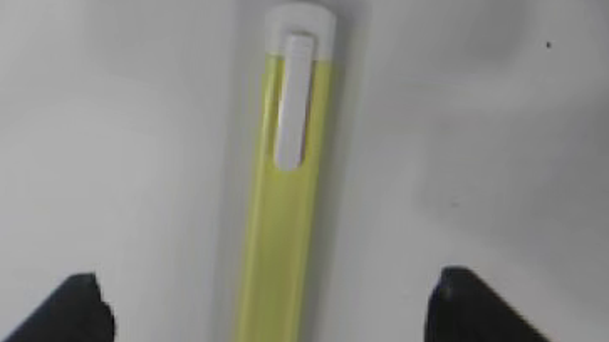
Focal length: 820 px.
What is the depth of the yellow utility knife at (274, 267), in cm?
18.9
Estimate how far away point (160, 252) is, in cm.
19.6
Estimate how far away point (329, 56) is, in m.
0.18
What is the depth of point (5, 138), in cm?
19.5
